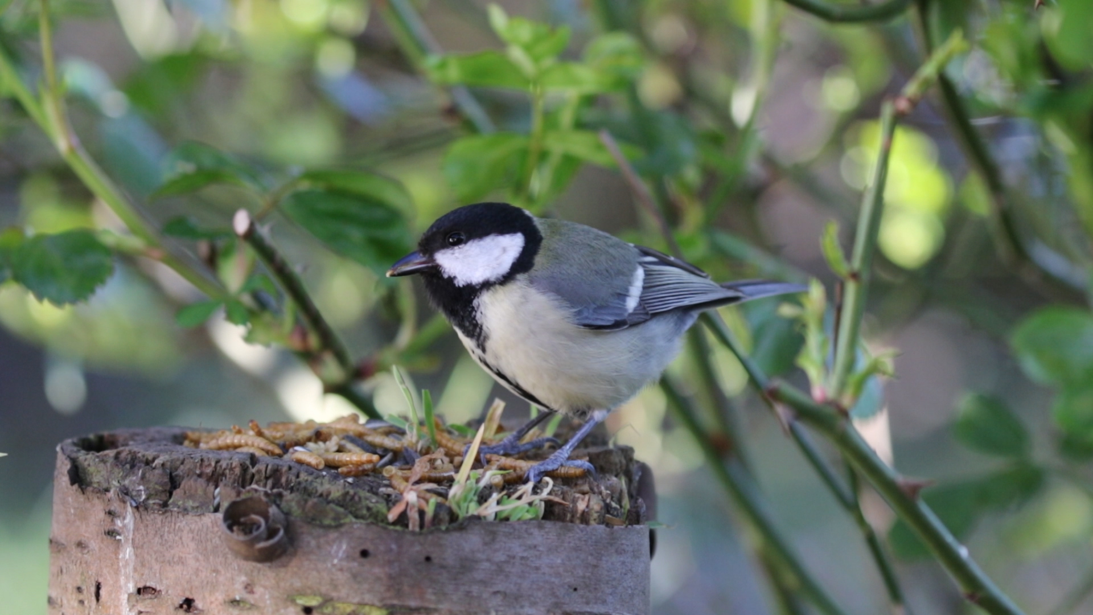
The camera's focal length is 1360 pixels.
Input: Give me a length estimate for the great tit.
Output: 0.146 m
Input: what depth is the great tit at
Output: 0.469 m
